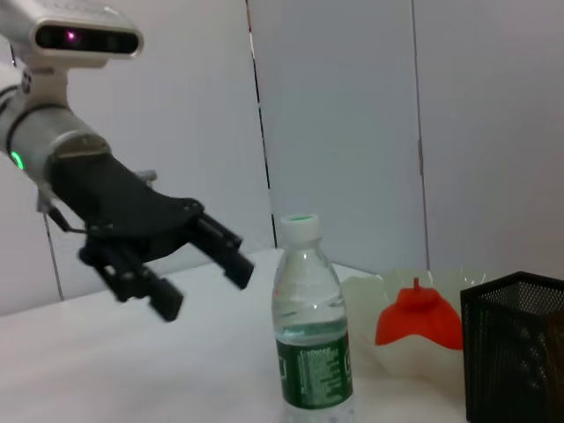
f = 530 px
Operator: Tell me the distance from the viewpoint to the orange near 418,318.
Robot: 20.7 in.
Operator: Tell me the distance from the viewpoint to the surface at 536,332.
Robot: 14.3 in.
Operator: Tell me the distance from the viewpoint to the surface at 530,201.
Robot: 23.3 in.
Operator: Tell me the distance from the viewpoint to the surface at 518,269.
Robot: 24.5 in.
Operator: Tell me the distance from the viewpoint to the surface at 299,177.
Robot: 38.2 in.
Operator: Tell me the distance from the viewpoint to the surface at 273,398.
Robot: 20.0 in.
